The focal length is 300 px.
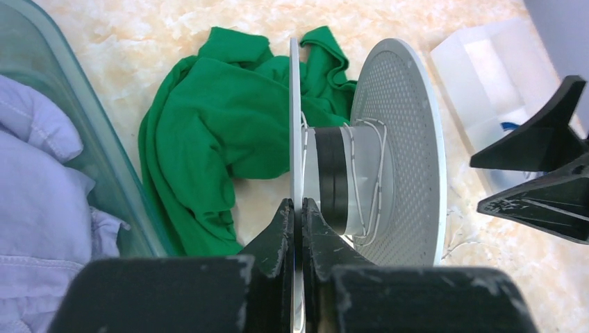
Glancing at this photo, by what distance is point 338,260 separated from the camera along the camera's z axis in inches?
2.99

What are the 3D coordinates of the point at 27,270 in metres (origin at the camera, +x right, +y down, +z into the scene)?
(-0.204, 0.078, 0.222)

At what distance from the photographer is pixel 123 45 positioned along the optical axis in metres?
0.343

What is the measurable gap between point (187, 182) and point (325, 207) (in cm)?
14.2

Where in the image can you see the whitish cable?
(379, 170)

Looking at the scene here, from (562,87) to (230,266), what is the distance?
37.3cm

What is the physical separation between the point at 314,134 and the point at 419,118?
6.9cm

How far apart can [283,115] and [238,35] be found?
0.390 ft

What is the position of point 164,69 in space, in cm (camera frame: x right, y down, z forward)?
(-15.9, -11.5, 35.2)

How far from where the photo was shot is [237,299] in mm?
31

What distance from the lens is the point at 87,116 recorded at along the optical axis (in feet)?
0.793

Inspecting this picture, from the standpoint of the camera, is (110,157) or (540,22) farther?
(540,22)

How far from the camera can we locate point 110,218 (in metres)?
0.269

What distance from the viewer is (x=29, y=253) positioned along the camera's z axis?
227 millimetres

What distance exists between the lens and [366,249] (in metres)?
0.198

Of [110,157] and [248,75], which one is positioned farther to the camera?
[248,75]

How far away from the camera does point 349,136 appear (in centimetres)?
19.7

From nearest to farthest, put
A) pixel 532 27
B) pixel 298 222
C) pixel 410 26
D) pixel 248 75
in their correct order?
pixel 298 222, pixel 248 75, pixel 410 26, pixel 532 27
